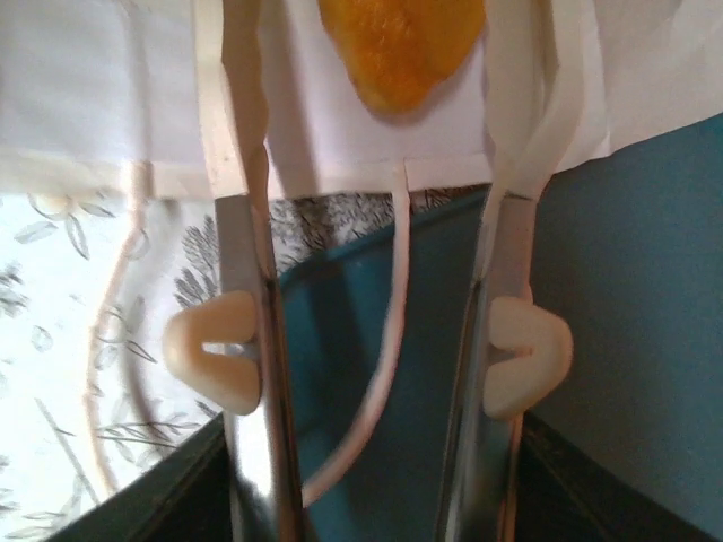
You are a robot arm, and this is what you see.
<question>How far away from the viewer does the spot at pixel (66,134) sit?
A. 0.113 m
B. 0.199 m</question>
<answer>A. 0.113 m</answer>
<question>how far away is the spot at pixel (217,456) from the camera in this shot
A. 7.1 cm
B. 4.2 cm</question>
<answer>A. 7.1 cm</answer>
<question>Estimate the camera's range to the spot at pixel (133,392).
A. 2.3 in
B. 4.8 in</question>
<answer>B. 4.8 in</answer>
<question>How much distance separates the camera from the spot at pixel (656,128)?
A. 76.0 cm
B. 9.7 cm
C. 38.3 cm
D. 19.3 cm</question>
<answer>D. 19.3 cm</answer>
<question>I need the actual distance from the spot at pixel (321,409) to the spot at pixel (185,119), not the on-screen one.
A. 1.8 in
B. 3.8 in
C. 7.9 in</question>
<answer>B. 3.8 in</answer>
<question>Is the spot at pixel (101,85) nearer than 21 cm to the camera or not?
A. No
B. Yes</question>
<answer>B. Yes</answer>
